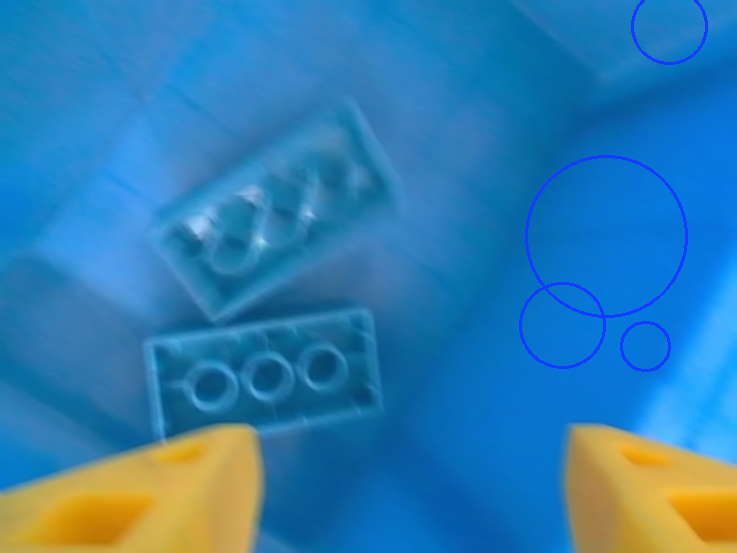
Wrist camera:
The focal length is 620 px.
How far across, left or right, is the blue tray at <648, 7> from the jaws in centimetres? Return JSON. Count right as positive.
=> {"right_cm": 7.3}
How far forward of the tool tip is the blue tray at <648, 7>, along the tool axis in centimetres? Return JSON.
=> {"value_cm": 13.4}
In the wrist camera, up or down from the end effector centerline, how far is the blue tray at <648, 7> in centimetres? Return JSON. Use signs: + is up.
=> {"up_cm": 5.1}
